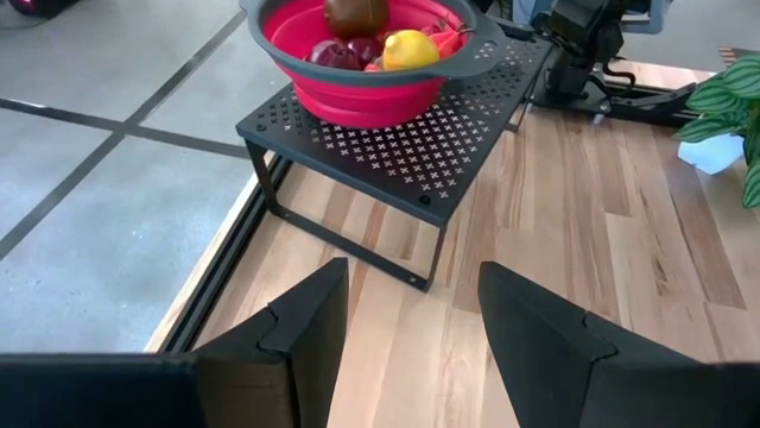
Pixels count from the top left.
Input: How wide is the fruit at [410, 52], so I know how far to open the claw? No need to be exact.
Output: 40 mm
